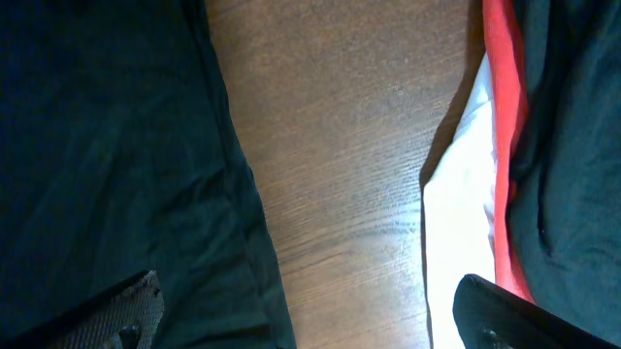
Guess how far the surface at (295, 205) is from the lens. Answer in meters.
0.216
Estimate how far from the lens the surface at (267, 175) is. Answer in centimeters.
20.9
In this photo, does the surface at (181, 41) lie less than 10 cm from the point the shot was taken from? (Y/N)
N
